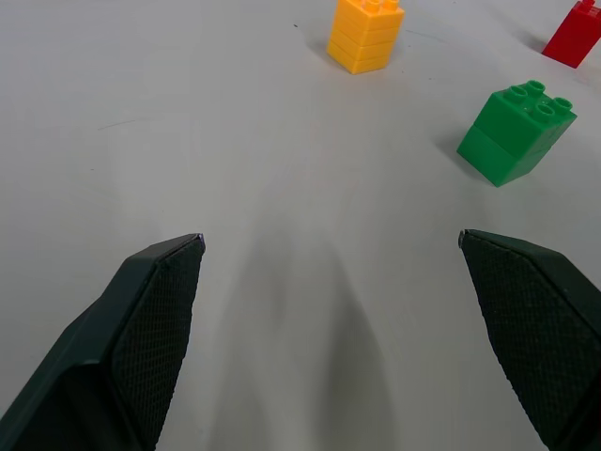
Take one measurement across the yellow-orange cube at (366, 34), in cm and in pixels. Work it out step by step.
Actual span ≈ 4.2 cm
Edges: (332, 27), (395, 41)
Span in the image = √((395 - 332)² + (41 - 27)²) = 65 px
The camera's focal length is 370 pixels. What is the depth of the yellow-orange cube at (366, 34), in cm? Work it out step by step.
Distance from the camera = focal length · actual span / span in the image = 370 · 4.2 / 65 = 23.9 cm
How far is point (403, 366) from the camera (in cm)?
12.4
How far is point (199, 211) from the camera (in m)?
0.152
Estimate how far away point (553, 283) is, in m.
0.067
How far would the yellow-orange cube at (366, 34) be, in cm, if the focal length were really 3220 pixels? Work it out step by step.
Distance from the camera = focal length · actual span / span in the image = 3220 · 4.2 / 65 = 208.1 cm
